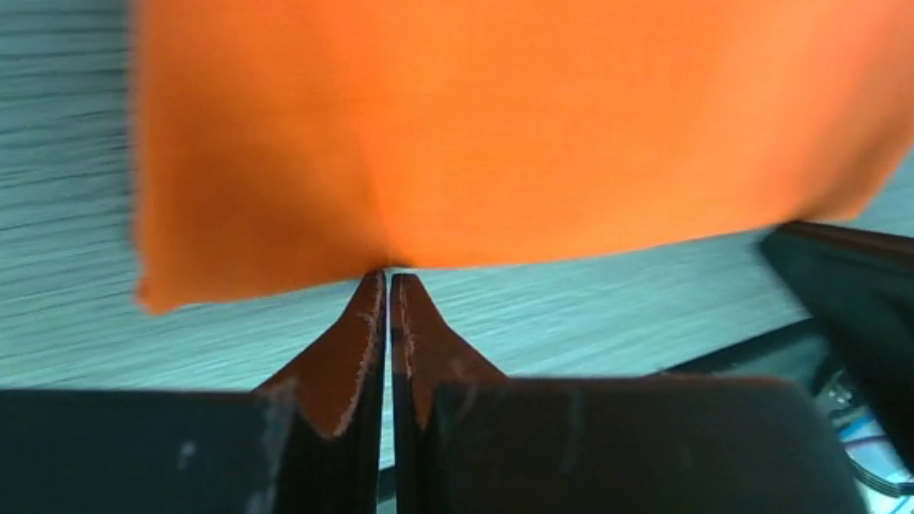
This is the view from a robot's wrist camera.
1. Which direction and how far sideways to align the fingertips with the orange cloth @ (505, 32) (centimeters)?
2.2 centimetres right to line up with the orange cloth @ (505, 32).
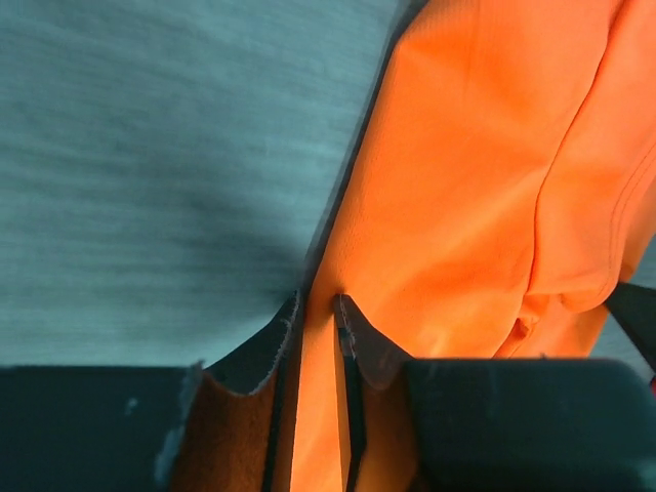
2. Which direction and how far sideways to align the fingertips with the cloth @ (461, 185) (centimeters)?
5.8 centimetres right to line up with the cloth @ (461, 185).
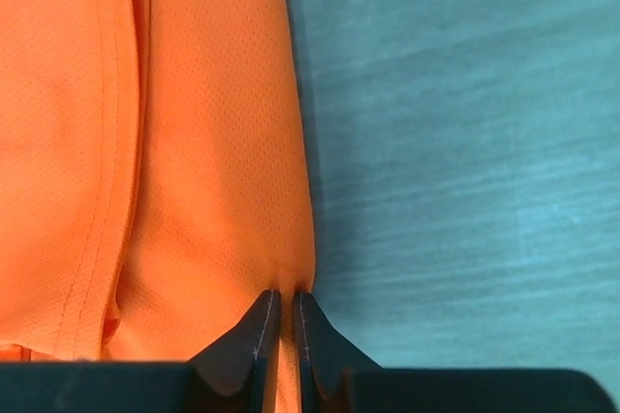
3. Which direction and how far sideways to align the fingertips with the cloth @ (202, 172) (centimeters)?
2.5 centimetres left to line up with the cloth @ (202, 172).
